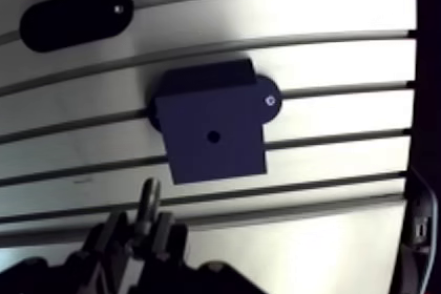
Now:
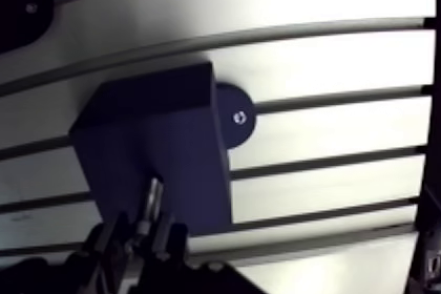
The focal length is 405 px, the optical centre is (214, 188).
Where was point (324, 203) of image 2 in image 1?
[331, 172]
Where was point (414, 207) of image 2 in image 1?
[402, 180]
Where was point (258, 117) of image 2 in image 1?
[284, 101]
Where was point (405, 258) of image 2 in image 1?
[397, 221]
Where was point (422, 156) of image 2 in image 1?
[408, 138]
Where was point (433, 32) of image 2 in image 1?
[414, 40]
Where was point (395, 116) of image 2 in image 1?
[385, 104]
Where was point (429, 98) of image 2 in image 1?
[413, 91]
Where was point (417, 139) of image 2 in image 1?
[403, 123]
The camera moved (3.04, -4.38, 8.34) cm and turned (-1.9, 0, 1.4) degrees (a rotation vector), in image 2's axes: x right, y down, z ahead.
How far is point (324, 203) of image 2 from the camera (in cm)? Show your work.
Same point in image 1: (331, 172)
Lens distortion: small
Without the rotation = (331, 172) rotated by (1.9, 0, -1.4) degrees = (331, 156)
Shift in y = 156 - 203 = -47 px
Pixels from centre = 156 - 188 = -32 px
Depth = (focal length * move down - pixels from centre * move ahead) / shift = (405 * (-4.38) - (-32) * 8.34) / (-47) = (-1773.9 - (-266.88)) / (-47) = -1507.02 / (-47) = 32.1 cm
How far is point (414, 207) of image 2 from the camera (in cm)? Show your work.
Same point in image 1: (402, 180)
Lens distortion: too large to triangulate
Depth by eye ≈ 31.6 cm
